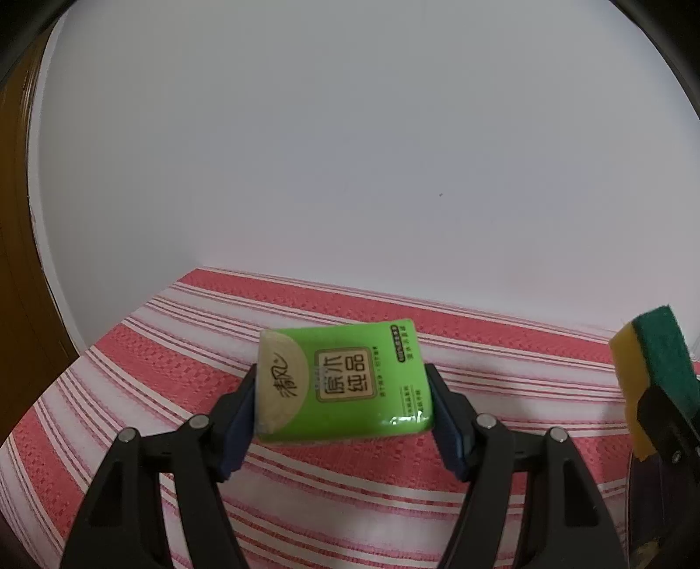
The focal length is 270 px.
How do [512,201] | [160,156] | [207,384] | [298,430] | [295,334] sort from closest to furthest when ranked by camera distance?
[298,430], [295,334], [207,384], [512,201], [160,156]

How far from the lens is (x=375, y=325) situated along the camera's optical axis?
0.11 meters

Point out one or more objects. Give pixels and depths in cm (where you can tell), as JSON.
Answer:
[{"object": "green tissue pack", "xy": [346, 381], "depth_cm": 9.6}, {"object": "sponge", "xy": [656, 372]}, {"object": "worktop", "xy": [350, 495], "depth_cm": 14.0}]

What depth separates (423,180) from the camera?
0.876ft

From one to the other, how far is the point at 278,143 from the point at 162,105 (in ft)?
0.72

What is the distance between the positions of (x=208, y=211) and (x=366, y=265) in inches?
9.45

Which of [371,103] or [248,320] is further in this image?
[248,320]

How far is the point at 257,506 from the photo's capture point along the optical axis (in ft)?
0.41

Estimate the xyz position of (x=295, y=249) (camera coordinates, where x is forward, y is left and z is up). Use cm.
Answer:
(34.8, 6.4, 6.4)

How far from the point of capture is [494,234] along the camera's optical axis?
27.8cm

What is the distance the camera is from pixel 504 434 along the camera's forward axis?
6.4 centimetres

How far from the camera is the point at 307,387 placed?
94 mm

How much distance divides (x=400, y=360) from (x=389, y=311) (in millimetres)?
238

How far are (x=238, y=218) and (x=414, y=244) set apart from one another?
0.24 meters

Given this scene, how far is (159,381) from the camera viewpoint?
20.3 cm

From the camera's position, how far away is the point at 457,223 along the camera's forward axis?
0.928ft

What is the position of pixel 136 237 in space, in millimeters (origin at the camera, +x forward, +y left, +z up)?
(395, 396, 116)

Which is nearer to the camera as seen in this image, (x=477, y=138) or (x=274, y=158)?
(x=477, y=138)
